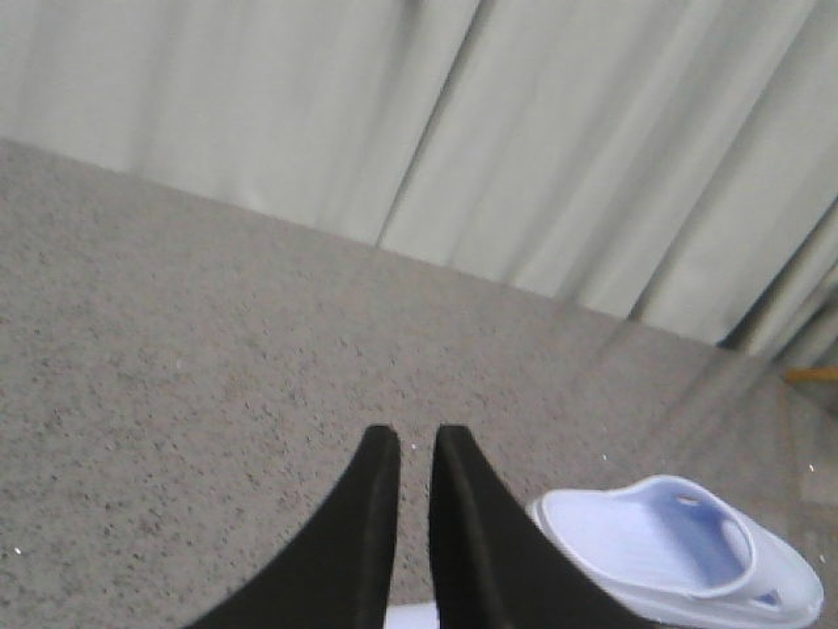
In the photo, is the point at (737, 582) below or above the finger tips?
Below.
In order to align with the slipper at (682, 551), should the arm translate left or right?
Right.
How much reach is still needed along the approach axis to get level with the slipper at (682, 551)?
Approx. 26.5 cm.
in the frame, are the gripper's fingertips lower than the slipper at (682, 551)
No.
